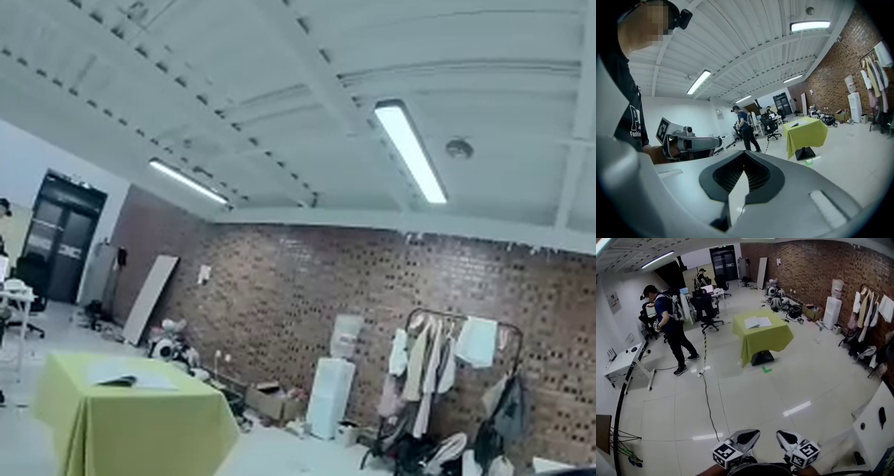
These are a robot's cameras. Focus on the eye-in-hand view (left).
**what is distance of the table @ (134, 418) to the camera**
1.02 metres

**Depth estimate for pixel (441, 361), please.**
2.12 metres

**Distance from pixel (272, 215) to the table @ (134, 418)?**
4.00 metres

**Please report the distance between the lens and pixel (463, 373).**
2.36 metres

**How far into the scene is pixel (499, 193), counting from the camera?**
2.71 metres

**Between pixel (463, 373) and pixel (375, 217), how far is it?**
2.11 metres

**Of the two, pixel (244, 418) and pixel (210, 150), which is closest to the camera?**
Pixel (244, 418)

